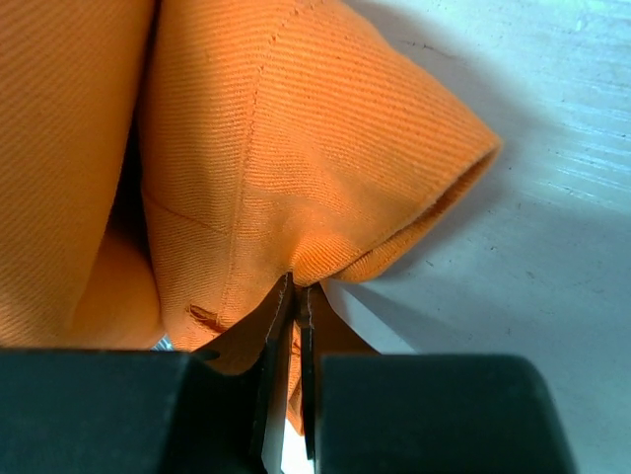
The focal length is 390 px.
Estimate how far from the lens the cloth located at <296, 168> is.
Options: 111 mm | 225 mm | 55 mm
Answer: 111 mm
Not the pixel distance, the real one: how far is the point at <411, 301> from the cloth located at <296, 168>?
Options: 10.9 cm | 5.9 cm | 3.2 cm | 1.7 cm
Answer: 5.9 cm
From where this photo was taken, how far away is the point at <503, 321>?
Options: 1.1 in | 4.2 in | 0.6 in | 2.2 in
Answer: 4.2 in
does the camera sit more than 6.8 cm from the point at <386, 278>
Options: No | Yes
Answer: Yes
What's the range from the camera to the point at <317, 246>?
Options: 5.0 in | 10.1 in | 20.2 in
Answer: 5.0 in
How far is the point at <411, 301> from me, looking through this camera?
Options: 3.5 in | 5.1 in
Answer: 5.1 in
